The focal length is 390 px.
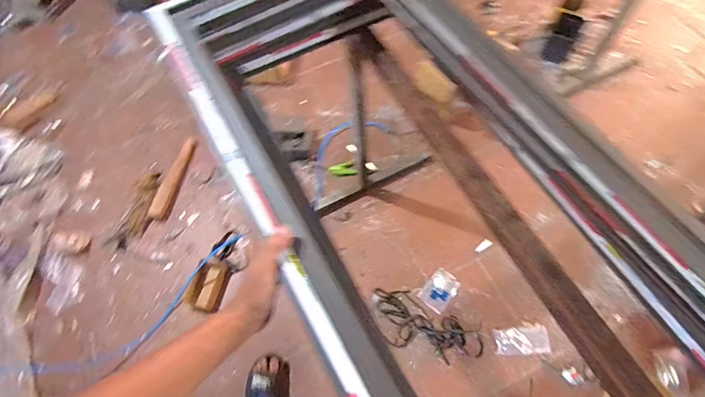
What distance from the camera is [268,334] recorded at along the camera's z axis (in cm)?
143.1

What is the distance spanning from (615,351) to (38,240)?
6.158 ft

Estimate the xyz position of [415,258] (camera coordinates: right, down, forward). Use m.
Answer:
(0.245, 0.231, 1.535)

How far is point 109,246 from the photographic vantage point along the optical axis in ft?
5.177

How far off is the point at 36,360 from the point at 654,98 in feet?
8.686

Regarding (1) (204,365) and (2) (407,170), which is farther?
(2) (407,170)

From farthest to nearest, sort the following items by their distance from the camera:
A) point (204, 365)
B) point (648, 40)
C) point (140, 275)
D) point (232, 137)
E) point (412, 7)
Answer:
point (648, 40) > point (140, 275) > point (412, 7) > point (232, 137) > point (204, 365)

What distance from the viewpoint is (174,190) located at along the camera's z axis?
5.494 feet

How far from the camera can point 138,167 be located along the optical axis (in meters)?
1.774

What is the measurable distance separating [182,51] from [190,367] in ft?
1.635

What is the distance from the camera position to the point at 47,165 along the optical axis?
169.8cm

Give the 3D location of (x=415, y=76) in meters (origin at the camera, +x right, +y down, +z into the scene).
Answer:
(0.240, -0.463, 1.501)

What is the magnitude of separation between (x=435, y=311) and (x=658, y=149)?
1.313m

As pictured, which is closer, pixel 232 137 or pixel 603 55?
pixel 232 137

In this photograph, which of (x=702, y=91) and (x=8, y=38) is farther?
(x=8, y=38)

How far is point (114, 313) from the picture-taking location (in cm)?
145.5

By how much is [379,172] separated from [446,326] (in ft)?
2.171

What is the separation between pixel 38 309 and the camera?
1449 mm

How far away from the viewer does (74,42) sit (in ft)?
7.218

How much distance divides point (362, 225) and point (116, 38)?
65.98 inches

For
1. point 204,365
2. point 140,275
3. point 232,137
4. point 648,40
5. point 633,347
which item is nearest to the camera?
point 204,365

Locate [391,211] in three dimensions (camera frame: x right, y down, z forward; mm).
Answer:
(162, 52, 1630)

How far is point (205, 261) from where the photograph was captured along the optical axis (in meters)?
1.477
